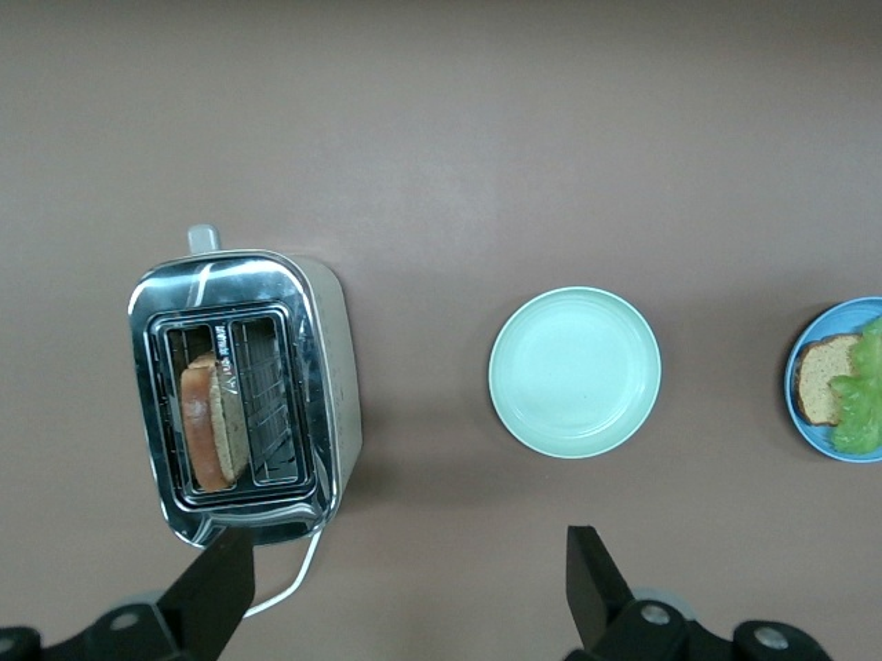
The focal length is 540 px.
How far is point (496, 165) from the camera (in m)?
0.60
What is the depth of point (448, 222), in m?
0.61
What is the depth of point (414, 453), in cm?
63.3
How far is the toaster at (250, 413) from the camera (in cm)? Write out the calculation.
Real span ≈ 24.5 cm
Opposite edges: (230, 251), (267, 543)
Span in the image = √((267 − 230)² + (543 − 251)²) = 294 px
Depth = focal length × real span ÷ span in the image = 540 × 24.5 ÷ 294 = 45.0 cm
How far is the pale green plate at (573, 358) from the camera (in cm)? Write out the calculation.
Real span ≈ 19.8 cm
Opposite edges: (489, 372), (660, 372)
Span in the image = 660 − 489 = 171 px
Depth = focal length × real span ÷ span in the image = 540 × 19.8 ÷ 171 = 62.5 cm
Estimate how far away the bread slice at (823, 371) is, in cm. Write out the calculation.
Real span ≈ 10.4 cm
Opposite edges: (812, 423), (832, 337)
Span in the image = √((832 − 812)² + (423 − 337)²) = 88 px
Depth = focal length × real span ÷ span in the image = 540 × 10.4 ÷ 88 = 63.8 cm
